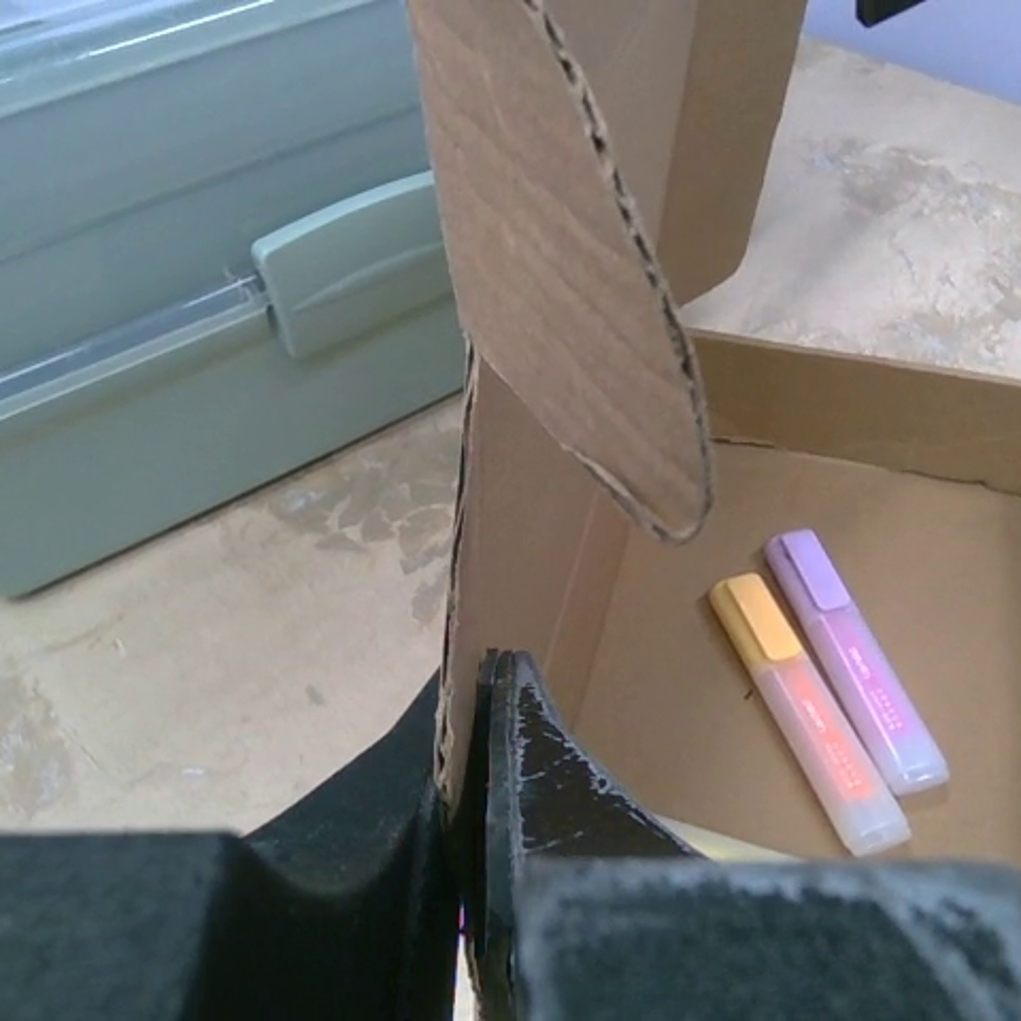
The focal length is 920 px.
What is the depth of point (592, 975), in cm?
3.1
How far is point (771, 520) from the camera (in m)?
0.410
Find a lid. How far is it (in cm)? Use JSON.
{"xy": [596, 169], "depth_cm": 7.6}
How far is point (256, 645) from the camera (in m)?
0.388
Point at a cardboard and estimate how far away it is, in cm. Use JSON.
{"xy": [947, 473], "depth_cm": 41.5}
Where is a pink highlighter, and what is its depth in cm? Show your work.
Pixel: (879, 707)
Endpoints: (780, 537), (924, 788)
Span in pixels = √((924 - 780)² + (788 - 537)²) = 289 px
Actual span ≈ 11.1 cm
Distance = focal length × actual span / span in pixels = 920 × 11.1 / 289 = 35.3 cm
